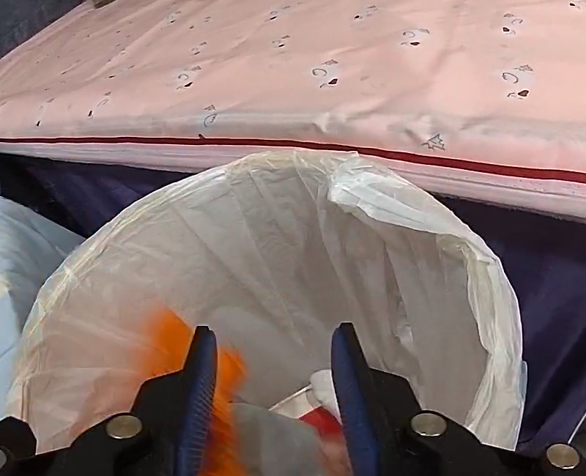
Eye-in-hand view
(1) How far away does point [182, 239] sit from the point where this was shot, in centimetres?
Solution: 29.6 cm
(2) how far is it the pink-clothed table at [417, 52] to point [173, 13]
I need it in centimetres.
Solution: 41.8 cm
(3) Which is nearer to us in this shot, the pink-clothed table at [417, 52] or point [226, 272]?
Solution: the pink-clothed table at [417, 52]
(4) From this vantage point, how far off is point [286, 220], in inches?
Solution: 11.5 in
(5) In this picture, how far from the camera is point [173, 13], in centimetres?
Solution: 55.9 cm
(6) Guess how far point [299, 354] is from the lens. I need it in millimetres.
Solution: 383 mm
